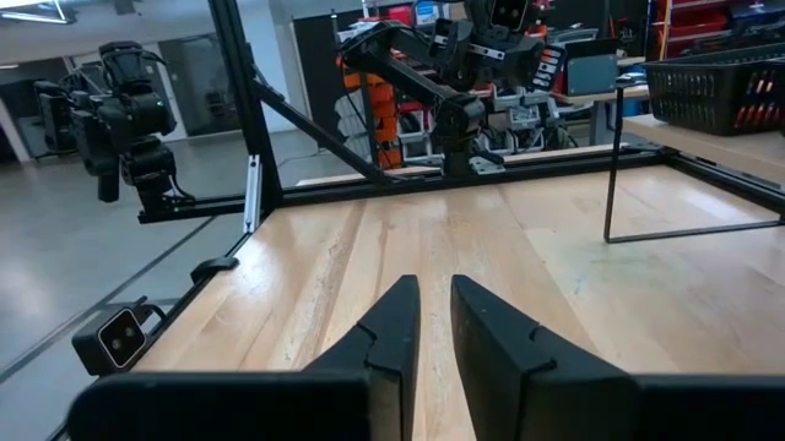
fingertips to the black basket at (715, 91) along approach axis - 212 mm
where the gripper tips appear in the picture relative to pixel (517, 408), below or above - Above
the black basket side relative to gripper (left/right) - Right
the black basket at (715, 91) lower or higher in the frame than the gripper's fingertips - Higher
